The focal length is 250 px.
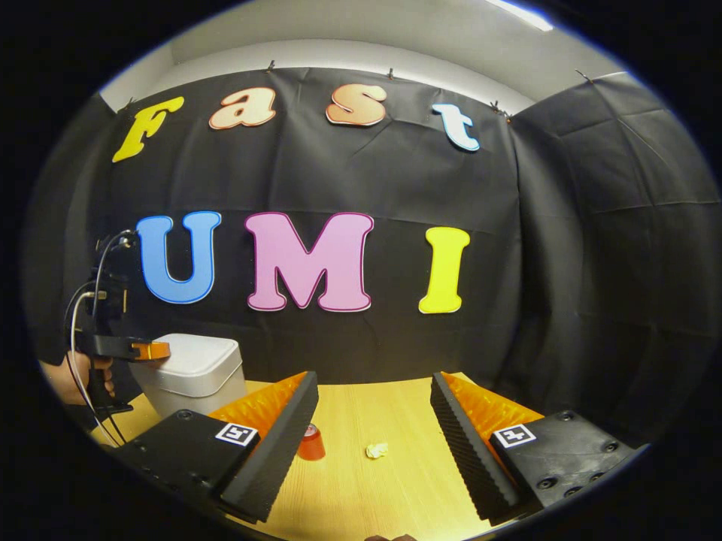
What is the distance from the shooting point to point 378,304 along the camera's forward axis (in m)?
0.676

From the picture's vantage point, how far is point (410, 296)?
693 mm

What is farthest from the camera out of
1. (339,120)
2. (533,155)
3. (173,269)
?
(533,155)

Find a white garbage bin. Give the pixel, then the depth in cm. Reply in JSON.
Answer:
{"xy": [195, 373], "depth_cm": 26.5}

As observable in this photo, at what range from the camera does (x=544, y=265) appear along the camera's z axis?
0.686 metres

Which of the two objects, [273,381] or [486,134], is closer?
[273,381]

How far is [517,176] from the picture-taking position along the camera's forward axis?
0.840 metres

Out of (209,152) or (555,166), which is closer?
(209,152)

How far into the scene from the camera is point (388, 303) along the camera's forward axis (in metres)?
0.681

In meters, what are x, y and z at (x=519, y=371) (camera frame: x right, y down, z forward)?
(0.604, 0.434, 0.691)

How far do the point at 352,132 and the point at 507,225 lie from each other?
685 millimetres

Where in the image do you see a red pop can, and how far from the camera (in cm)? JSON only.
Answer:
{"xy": [311, 442], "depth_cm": 32.9}

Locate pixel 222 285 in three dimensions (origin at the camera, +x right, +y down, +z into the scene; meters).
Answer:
(-0.386, 0.046, 0.590)

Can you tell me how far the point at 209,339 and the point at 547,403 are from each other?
3.444ft

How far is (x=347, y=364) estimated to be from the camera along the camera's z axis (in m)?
0.693

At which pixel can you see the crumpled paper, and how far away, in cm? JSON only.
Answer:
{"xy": [375, 449], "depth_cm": 38.6}

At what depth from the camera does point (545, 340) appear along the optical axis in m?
0.625

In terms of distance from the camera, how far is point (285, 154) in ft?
2.008

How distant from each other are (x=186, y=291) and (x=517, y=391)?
47.57 inches

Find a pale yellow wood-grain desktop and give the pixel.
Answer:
[379,482]

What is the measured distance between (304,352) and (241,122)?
0.884m
